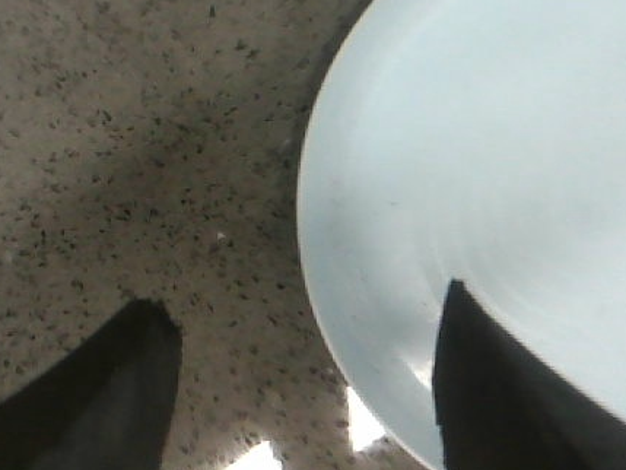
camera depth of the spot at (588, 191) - 21.9cm.
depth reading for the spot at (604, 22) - 21.8cm.
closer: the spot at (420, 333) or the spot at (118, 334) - The spot at (118, 334).
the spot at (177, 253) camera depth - 22.0cm.
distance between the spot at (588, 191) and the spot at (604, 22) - 5.2cm.
